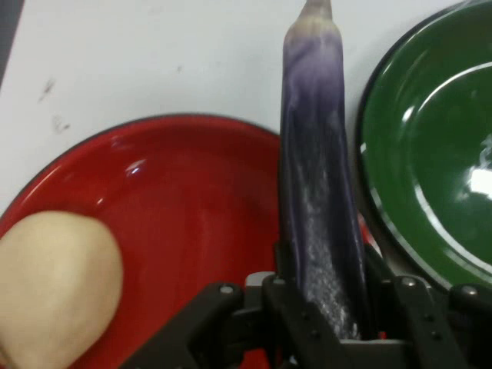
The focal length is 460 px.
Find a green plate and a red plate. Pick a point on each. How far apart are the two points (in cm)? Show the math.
Green plate: at (431, 177), depth ≈ 28.9 cm
Red plate: at (191, 207), depth ≈ 30.6 cm
Gap in the image plane ≈ 15.2 cm
Depth gap = 30.6 − 28.9 = 1.7 cm
Straight-line distance = √(gap in the image plane² + depth gap²) = √(15.2² + 1.7²) = 15.3 cm
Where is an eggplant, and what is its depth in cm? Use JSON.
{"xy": [318, 200], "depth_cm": 17.0}
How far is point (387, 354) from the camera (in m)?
0.106
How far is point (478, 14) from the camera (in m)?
0.287
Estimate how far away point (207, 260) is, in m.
0.293
